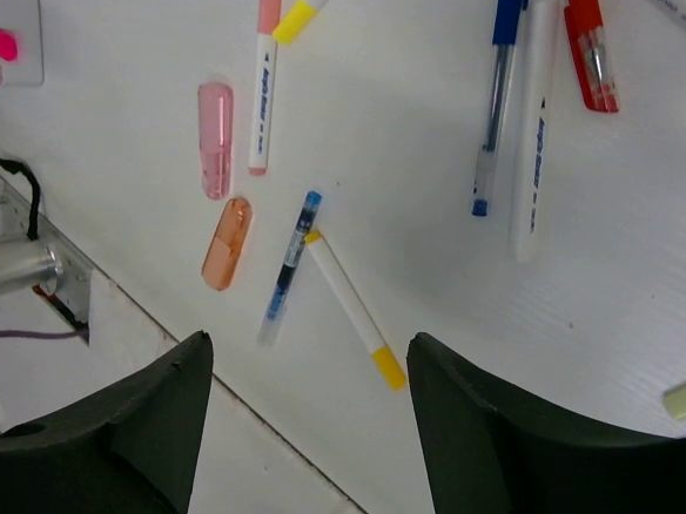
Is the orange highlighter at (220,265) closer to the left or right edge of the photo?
Left.
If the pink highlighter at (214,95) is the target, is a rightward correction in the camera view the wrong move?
Yes.
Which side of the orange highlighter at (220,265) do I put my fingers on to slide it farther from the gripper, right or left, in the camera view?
Right.
